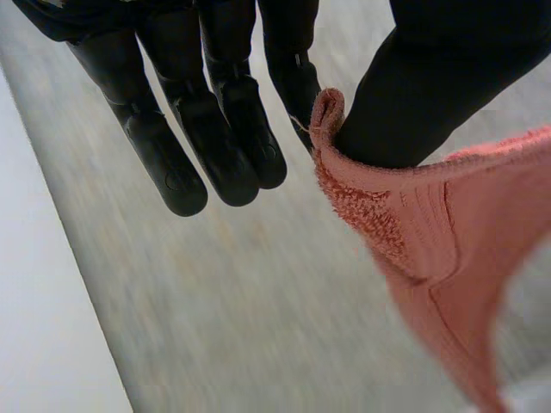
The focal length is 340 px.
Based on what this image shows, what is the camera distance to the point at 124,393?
553 mm

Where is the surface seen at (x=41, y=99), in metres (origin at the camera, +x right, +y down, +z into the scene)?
(-0.485, -0.228, 0.693)

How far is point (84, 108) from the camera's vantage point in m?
0.678

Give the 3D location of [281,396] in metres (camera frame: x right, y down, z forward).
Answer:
(0.008, 0.301, 0.541)

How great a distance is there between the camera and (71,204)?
2.102 feet

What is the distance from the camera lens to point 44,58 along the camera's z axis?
2.337ft

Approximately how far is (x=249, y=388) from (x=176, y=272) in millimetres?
229

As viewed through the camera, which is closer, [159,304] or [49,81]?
[159,304]

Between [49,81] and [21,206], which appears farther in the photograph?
[49,81]

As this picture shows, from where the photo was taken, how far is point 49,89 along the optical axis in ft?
2.282

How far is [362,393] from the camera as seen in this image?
530mm

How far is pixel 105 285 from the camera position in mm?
605

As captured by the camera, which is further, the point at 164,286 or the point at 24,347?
the point at 164,286

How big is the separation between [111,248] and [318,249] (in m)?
0.377

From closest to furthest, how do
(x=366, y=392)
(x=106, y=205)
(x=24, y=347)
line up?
(x=24, y=347)
(x=366, y=392)
(x=106, y=205)

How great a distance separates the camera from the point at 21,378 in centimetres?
43.3

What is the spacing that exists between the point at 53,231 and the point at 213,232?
0.936 ft

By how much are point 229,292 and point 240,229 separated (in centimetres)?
11.0

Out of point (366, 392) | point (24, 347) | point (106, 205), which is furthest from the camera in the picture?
point (106, 205)

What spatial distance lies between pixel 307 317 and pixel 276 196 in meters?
0.214

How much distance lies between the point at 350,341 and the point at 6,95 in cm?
82.7

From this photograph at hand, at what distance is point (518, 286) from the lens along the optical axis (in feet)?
1.761

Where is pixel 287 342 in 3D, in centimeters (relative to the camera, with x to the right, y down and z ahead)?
(1.9, 21.9, 55.6)
